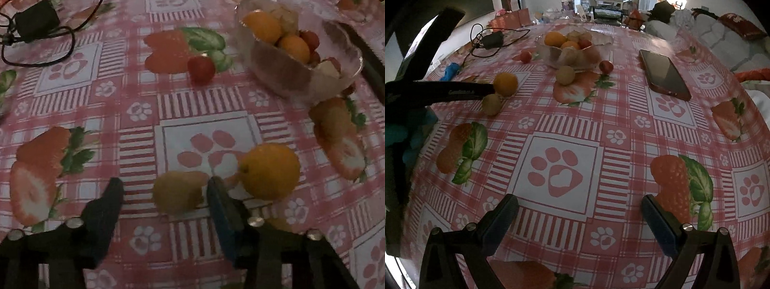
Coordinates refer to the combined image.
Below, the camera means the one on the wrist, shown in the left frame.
To grasp the greenish-yellow fruit at (x=177, y=195), what opening width is needed?
=> About 2.7 cm.
How far off is the orange at (x=269, y=171) from the greenish-yellow fruit at (x=177, y=195)?
=> About 5.1 cm.
In this picture, how far from the camera is the greenish-yellow fruit at (x=177, y=195)?
=> About 10.4 cm.
At what distance from the camera does the orange at (x=269, y=171) appear?
=> About 10.0 cm.
